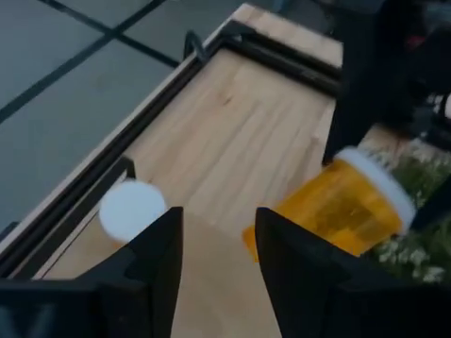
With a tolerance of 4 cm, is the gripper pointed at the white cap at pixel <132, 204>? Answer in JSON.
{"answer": false}
